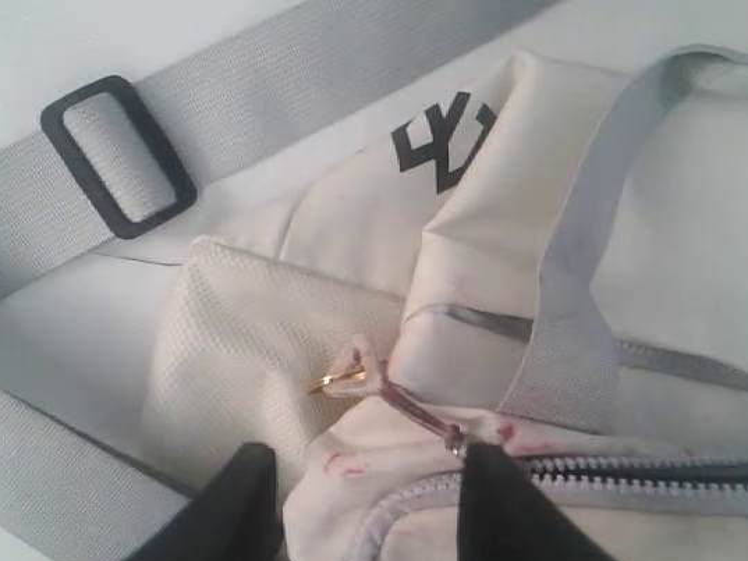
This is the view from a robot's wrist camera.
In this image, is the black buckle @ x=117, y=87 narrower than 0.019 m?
Nope
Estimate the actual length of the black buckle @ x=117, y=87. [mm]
Roughly 47 mm
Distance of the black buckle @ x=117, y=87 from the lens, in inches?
Roughly 8.4 in
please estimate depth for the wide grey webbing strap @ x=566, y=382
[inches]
Roughly 7.9 in
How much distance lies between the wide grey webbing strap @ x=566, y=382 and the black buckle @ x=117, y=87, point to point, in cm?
Roughly 16.4 cm
